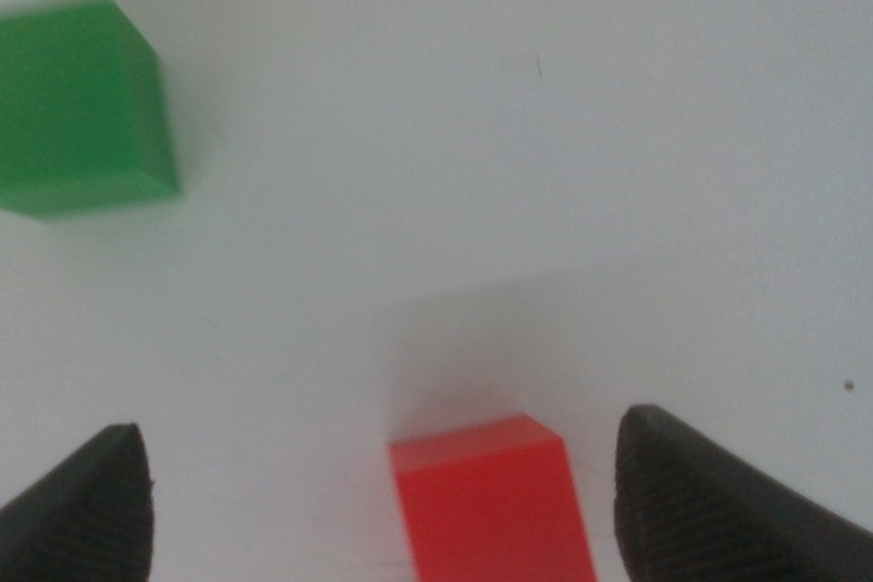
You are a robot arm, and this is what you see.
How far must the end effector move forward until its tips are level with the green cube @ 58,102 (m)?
About 0.117 m along the axis.

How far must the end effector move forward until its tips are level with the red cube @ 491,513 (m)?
About 0.071 m along the axis.

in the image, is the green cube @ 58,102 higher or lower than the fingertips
In the image, the green cube @ 58,102 appears higher than the fingertips.

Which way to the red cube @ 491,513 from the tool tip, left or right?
The answer is right.

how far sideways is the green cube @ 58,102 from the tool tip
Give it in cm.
I'd say 9.0 cm left.

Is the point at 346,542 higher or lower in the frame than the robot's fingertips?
In the frame, the point at 346,542 appears lower than the robot's fingertips.

